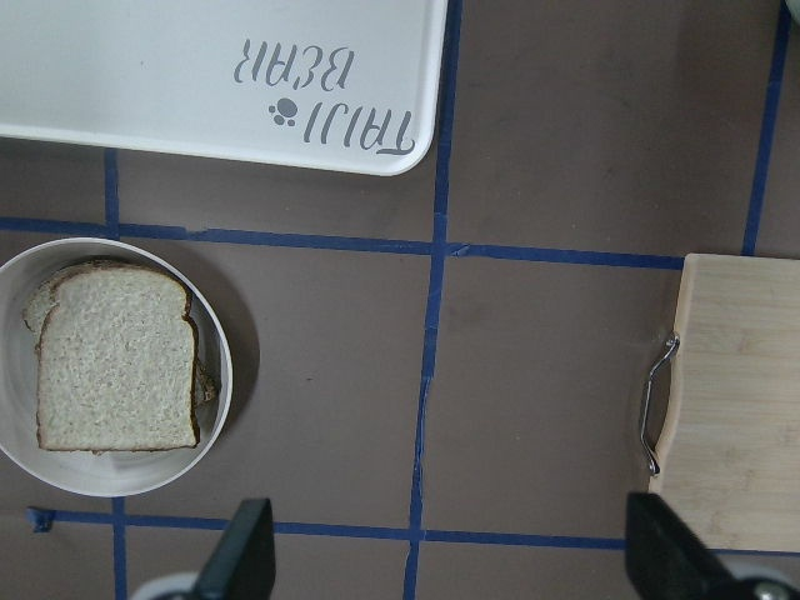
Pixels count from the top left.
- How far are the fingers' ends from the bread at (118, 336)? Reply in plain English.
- The bread at (118, 336) is located 332 mm from the end effector's fingertips.
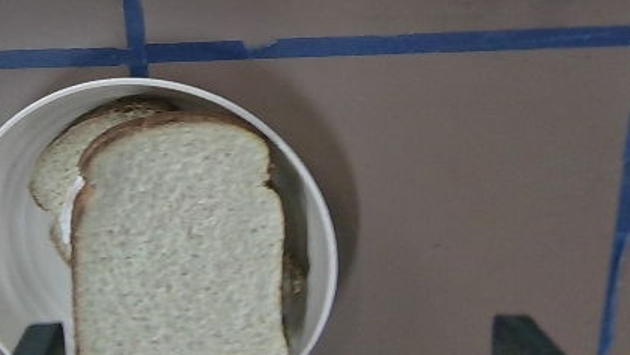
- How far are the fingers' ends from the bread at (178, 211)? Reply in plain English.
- The bread at (178, 211) is located 176 mm from the end effector's fingertips.
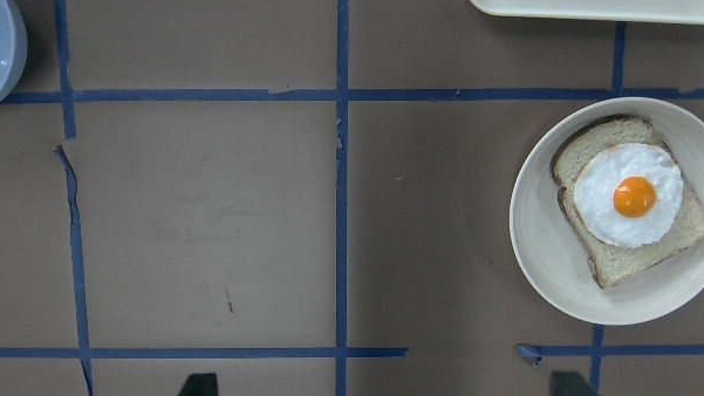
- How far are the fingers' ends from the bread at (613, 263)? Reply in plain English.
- The bread at (613, 263) is located 396 mm from the end effector's fingertips.
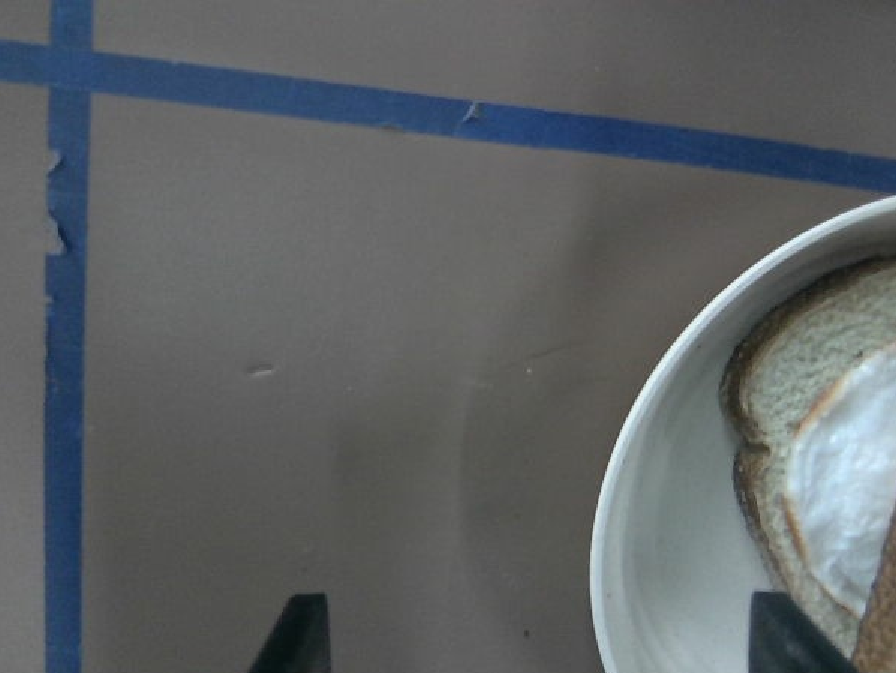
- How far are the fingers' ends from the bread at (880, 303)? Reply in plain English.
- The bread at (880, 303) is located 108 mm from the end effector's fingertips.
